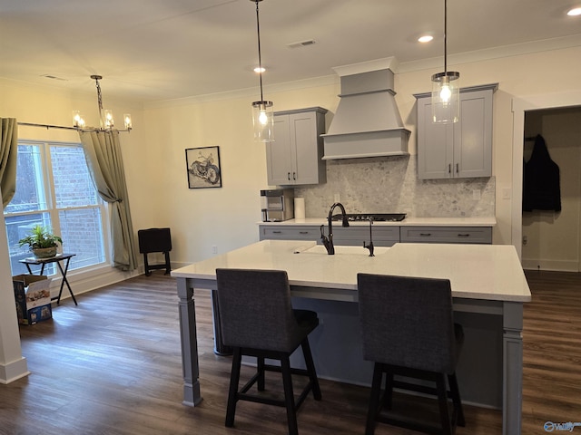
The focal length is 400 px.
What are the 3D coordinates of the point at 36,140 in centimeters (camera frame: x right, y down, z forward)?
(-304, -93, 480)

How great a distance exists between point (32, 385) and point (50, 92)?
362cm

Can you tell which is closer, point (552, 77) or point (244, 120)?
point (552, 77)

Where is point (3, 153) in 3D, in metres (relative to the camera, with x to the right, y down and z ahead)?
(-3.06, -0.68, 4.27)

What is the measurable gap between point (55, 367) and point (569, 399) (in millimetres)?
3600

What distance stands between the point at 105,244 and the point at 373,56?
174 inches

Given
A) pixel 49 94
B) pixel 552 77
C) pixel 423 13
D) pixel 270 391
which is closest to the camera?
pixel 270 391

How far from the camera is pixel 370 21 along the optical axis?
3318mm

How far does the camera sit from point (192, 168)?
623 centimetres

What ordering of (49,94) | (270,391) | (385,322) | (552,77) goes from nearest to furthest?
(385,322), (270,391), (552,77), (49,94)

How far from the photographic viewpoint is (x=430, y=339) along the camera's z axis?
1804 mm

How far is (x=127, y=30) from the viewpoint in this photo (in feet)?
10.8

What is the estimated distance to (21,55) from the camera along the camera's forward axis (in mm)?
3791

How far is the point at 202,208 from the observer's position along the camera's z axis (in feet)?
20.5

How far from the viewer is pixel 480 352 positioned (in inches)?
90.5

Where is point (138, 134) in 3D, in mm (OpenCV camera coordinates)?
(-2377, -1299, 6270)

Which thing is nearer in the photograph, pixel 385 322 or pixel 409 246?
pixel 385 322

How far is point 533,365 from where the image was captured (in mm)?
2840

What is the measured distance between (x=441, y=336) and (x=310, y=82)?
13.7 ft

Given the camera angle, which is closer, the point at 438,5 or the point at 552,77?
the point at 438,5

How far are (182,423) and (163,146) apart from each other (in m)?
4.86

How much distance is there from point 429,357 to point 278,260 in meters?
1.12

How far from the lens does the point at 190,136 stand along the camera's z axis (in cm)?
617
